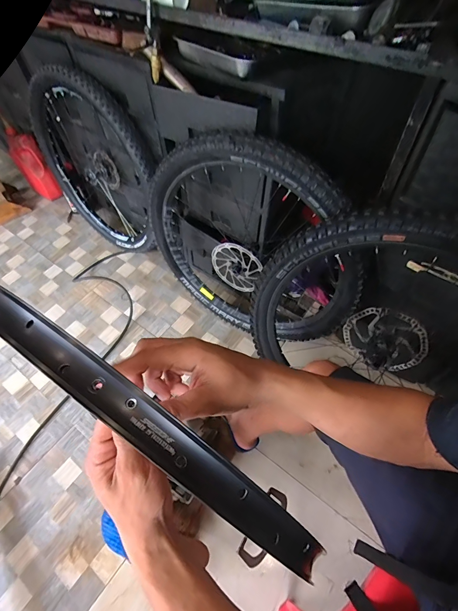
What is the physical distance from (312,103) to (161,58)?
0.427m

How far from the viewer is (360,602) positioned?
46.9 centimetres

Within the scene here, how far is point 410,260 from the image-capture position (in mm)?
685

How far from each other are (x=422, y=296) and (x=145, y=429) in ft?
2.486

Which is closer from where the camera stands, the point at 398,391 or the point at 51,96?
the point at 398,391

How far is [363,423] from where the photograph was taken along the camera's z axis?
0.361 m

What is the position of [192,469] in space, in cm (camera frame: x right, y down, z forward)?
(-2.9, 13.1, 25.4)

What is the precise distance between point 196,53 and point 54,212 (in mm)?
1217

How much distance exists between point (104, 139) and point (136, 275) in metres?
0.532

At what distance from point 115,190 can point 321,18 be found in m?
0.971

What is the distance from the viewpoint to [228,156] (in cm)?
73.0

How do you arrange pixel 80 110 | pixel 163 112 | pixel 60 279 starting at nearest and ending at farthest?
pixel 163 112 < pixel 80 110 < pixel 60 279

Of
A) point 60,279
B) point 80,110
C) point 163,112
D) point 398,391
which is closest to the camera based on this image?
point 398,391

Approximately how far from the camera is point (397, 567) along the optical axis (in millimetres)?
452

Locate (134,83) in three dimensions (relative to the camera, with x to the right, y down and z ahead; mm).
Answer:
(-265, -623, 895)

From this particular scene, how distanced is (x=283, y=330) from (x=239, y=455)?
0.422m

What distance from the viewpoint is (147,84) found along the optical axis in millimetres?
868

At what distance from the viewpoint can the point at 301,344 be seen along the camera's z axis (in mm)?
1068

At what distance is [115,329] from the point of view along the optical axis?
1.251 m

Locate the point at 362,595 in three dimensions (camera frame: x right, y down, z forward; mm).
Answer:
(200, 435, 478)

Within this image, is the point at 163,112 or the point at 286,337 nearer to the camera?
the point at 163,112

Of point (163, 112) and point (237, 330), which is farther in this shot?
point (237, 330)

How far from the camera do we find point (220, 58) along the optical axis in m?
0.690
